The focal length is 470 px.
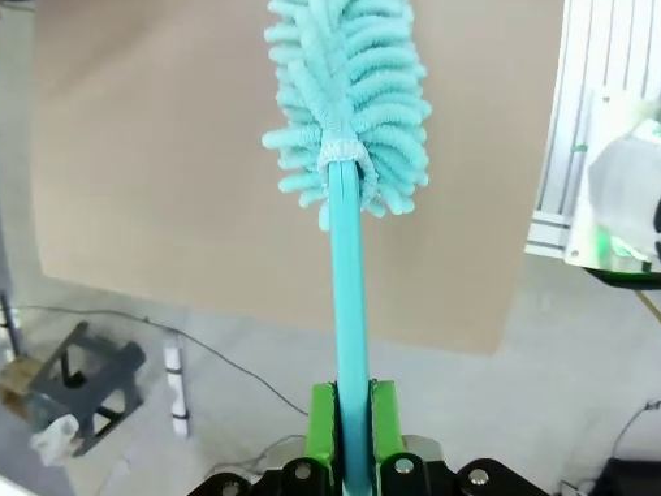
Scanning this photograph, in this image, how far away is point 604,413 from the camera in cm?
145.1

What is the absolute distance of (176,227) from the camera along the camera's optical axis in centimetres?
51.8

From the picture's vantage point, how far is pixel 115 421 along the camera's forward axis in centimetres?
169.7

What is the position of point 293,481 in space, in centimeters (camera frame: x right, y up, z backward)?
(-0.8, -5.3, -9.8)

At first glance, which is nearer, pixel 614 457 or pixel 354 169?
pixel 354 169

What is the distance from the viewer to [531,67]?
15.81 inches

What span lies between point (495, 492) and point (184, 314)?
5.444 feet

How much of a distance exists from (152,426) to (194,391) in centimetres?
34.6

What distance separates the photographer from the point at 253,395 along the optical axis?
5.581 ft

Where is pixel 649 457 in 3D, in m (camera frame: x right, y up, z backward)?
(1.315, -0.832, -1.480)

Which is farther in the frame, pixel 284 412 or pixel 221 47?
pixel 284 412

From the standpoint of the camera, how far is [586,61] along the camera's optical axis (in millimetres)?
506

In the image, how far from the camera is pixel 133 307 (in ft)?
5.522

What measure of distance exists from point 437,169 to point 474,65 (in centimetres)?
10.9

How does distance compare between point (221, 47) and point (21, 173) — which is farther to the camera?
point (21, 173)

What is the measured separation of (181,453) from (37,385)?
2.408 feet

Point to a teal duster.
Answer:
(344,72)

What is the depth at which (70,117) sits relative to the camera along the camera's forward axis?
494 mm
